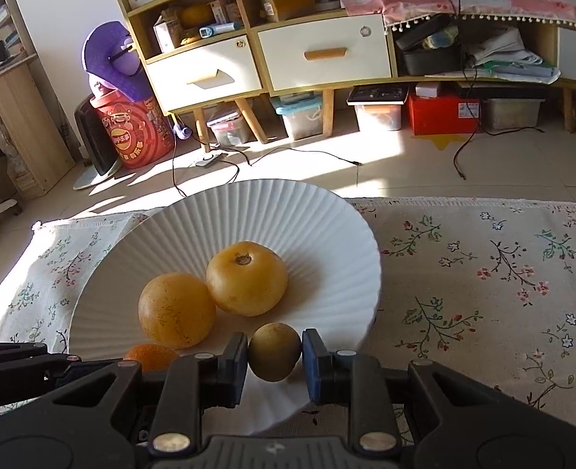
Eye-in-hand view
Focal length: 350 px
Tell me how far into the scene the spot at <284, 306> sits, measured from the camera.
8.5 inches
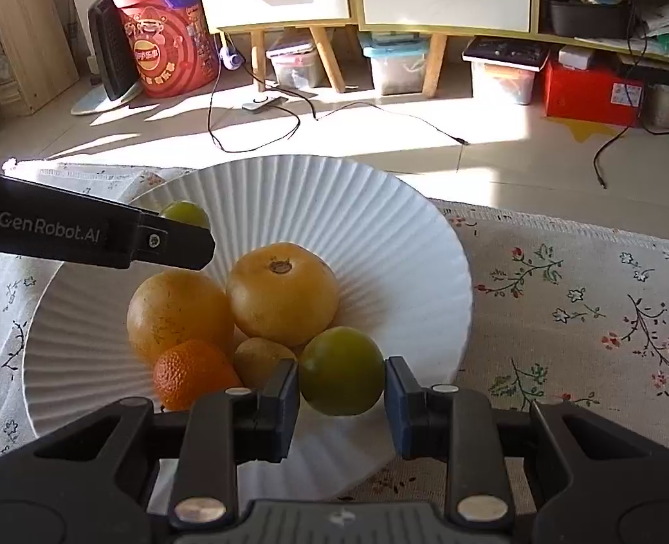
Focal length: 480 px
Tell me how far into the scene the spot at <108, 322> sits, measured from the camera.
8.9 inches
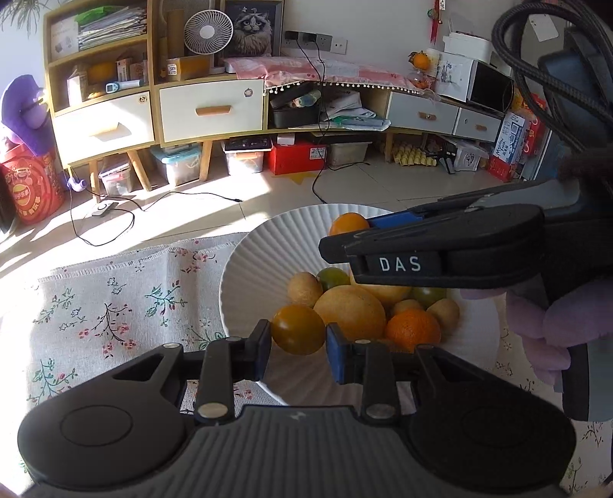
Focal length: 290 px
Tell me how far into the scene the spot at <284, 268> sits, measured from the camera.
8.9 inches
